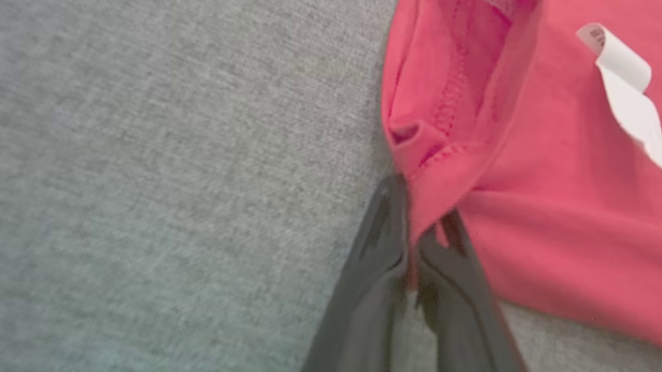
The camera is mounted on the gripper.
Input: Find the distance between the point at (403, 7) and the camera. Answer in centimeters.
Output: 12.9 centimeters
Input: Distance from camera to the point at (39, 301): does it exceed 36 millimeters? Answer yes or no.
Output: Yes
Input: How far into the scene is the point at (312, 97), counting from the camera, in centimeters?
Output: 11.0 centimeters
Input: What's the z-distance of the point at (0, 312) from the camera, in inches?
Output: 3.2 inches
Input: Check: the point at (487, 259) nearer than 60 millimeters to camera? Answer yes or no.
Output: No
